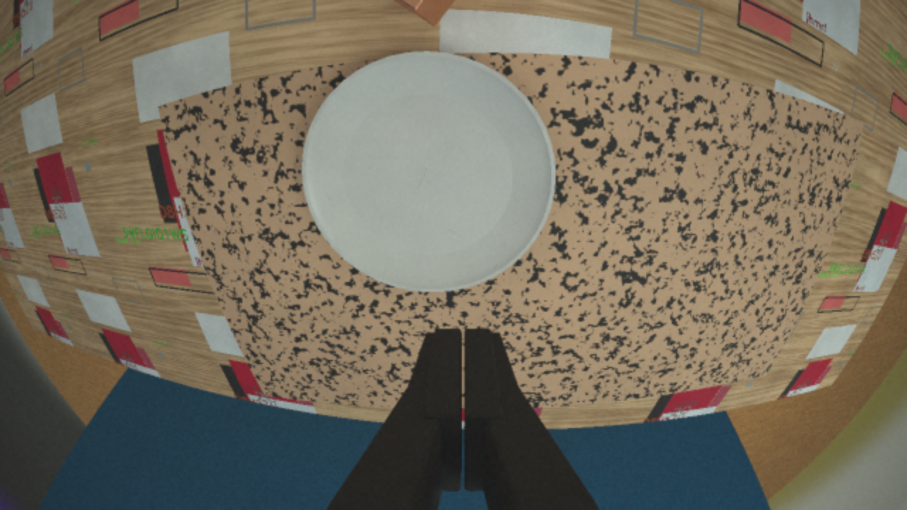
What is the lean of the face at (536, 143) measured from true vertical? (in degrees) 67
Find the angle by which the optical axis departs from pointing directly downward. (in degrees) 30
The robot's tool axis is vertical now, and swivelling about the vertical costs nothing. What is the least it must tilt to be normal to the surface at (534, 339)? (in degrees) 0
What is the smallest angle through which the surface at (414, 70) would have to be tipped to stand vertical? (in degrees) 70
